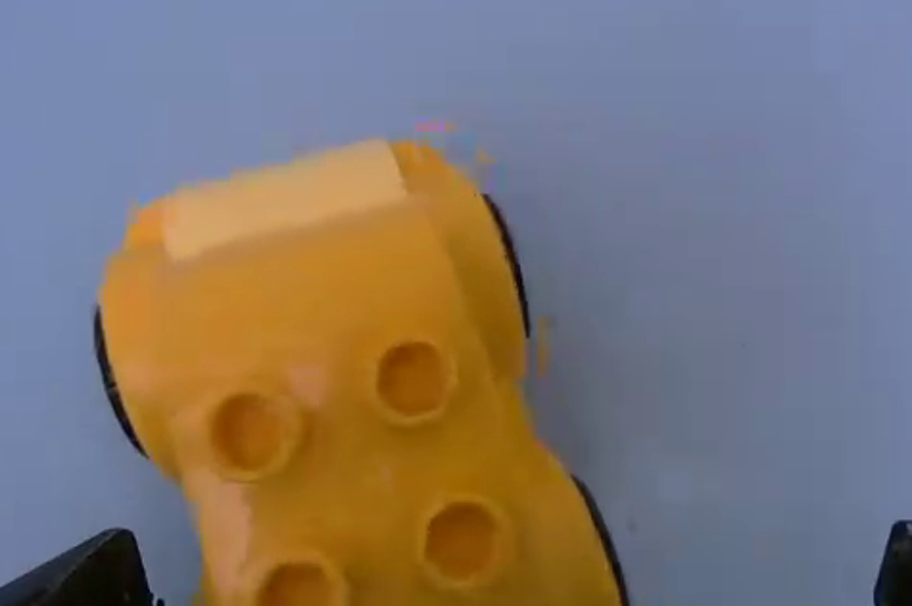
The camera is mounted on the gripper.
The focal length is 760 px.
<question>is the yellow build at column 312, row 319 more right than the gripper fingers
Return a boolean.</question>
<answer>false</answer>
